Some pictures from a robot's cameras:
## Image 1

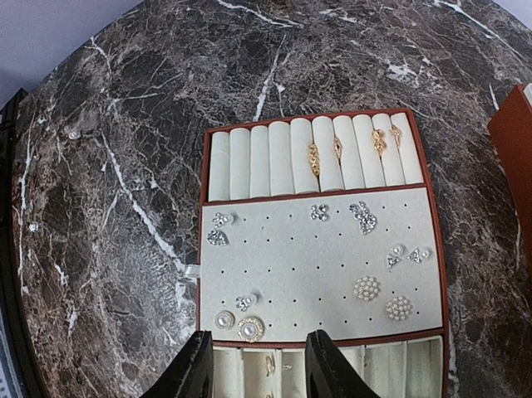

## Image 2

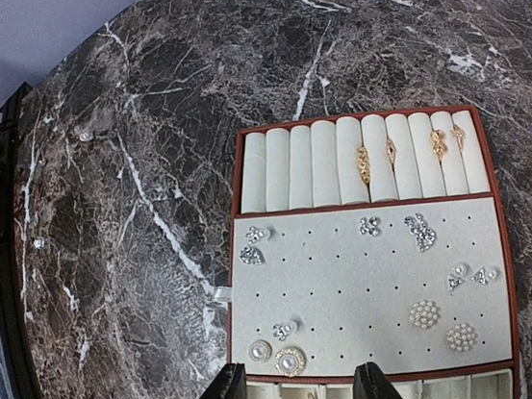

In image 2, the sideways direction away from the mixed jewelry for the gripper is left.
